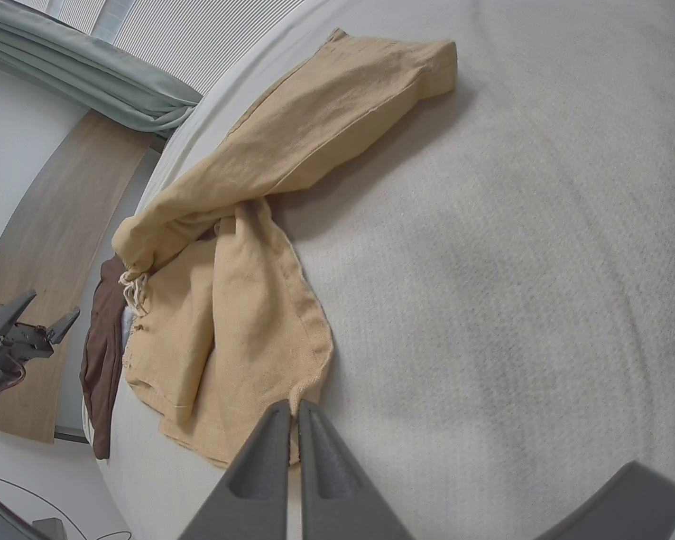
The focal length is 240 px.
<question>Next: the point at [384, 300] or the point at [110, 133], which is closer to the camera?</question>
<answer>point at [384, 300]</answer>
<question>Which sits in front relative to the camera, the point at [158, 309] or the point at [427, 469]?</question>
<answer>point at [427, 469]</answer>
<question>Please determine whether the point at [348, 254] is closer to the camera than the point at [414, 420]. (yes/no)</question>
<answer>no</answer>
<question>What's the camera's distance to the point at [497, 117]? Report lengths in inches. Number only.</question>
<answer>4</answer>
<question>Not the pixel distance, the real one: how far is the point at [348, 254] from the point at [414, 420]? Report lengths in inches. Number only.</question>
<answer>3</answer>
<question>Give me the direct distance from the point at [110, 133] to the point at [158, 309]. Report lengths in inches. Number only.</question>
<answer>49</answer>
